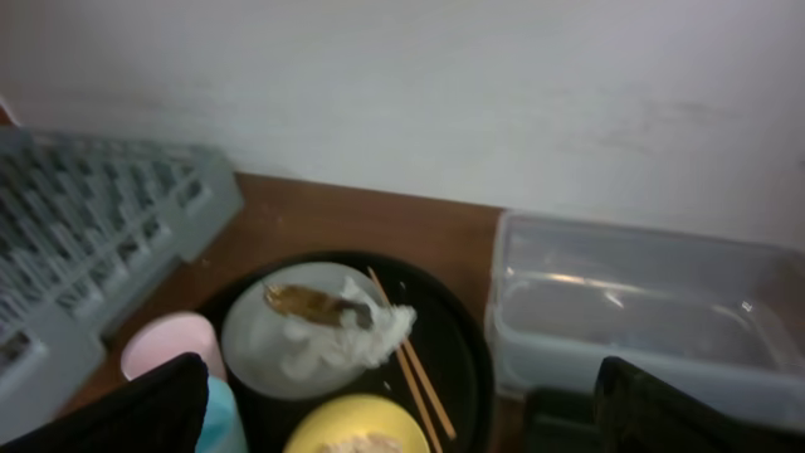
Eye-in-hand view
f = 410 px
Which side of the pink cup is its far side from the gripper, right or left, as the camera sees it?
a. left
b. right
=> a
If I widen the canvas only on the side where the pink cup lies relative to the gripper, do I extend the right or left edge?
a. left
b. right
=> a
